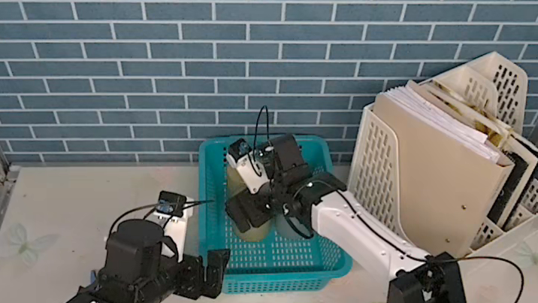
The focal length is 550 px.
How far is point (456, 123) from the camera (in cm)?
87.0
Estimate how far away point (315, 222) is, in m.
0.798
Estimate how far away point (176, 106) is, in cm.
115.7
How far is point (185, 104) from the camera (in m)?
1.157
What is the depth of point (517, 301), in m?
0.668
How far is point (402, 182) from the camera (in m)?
0.957
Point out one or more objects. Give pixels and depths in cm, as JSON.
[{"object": "beige folder", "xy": [451, 190], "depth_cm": 85.2}, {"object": "white perforated file holder", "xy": [495, 80], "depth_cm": 108.1}, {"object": "stack of papers and booklets", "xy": [447, 114], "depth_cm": 88.6}]
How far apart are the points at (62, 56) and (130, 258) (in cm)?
59.5
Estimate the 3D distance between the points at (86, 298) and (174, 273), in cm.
13.7
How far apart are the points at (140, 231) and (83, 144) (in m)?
0.636
